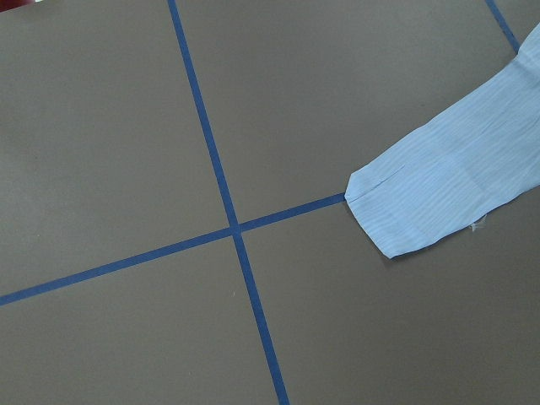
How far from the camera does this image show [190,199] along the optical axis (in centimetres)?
45.4

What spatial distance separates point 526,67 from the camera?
1.573 feet

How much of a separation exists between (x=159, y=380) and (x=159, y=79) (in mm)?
355

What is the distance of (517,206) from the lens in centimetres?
43.4

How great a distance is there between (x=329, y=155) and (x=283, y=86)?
10.8cm

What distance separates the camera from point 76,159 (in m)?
0.476

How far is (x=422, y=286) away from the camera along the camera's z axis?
1.360ft

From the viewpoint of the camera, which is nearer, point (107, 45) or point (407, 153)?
point (407, 153)

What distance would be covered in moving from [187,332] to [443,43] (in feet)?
1.525

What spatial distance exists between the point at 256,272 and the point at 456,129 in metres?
0.286

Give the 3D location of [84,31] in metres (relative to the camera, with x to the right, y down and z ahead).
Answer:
(-0.251, -0.234, 0.528)

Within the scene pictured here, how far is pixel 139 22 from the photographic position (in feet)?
1.733

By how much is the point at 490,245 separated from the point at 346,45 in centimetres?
29.7

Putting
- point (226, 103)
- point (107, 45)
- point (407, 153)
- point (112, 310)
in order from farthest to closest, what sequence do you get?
point (107, 45) → point (226, 103) → point (407, 153) → point (112, 310)

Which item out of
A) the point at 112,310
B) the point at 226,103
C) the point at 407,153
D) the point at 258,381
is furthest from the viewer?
the point at 226,103

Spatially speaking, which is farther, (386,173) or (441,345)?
(386,173)

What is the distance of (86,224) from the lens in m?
0.452

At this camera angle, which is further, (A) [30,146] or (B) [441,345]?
(A) [30,146]

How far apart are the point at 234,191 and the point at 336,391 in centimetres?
23.7

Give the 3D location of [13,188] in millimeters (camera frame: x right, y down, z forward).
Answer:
(-309, -20, 469)

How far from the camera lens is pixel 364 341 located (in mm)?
402

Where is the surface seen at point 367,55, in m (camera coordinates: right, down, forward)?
(0.123, -0.189, 0.497)

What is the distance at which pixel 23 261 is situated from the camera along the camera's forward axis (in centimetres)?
44.4
